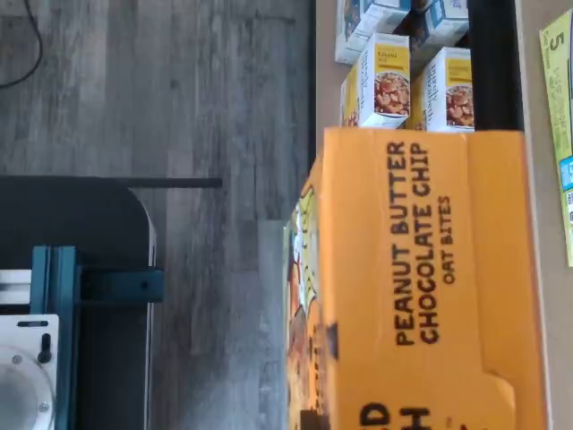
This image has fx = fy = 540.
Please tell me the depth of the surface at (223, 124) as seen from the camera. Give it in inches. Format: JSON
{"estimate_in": 41.6}
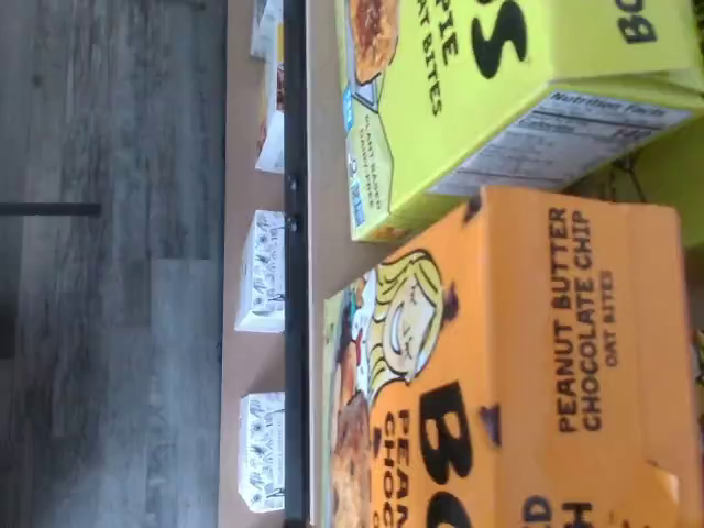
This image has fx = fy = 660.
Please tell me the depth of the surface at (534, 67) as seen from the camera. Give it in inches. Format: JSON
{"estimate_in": 6.1}
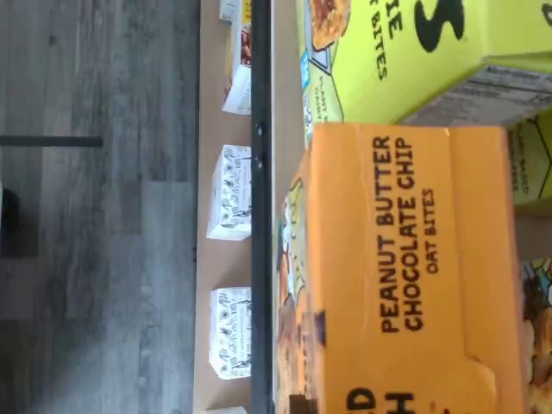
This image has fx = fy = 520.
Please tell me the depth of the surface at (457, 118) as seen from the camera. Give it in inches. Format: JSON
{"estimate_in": 7.3}
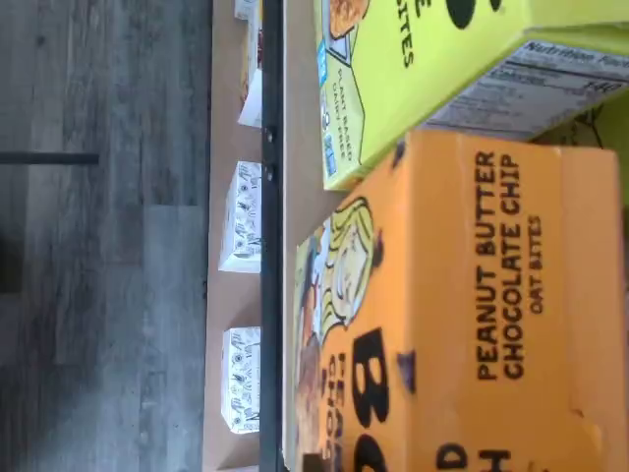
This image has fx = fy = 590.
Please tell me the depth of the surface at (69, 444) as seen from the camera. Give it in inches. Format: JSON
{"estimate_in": 34.5}
